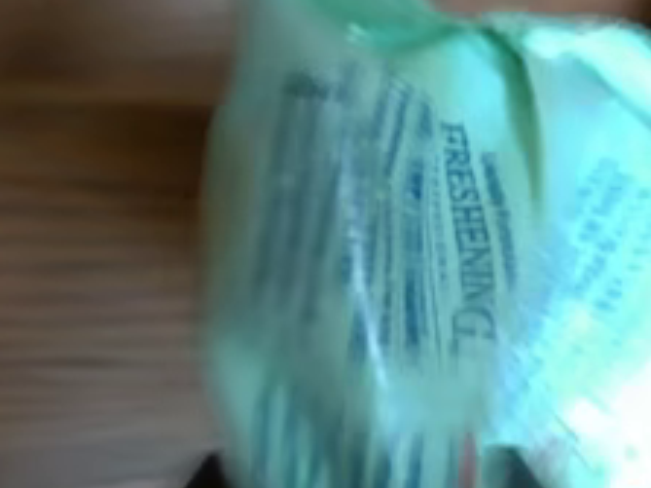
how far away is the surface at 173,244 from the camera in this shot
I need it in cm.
18.5 cm.
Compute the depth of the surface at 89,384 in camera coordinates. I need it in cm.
18.9 cm.
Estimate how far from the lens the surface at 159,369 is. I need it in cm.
19.1 cm.
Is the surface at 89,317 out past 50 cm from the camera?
No.
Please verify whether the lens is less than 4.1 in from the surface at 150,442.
No.
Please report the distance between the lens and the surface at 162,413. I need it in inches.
7.6 in.
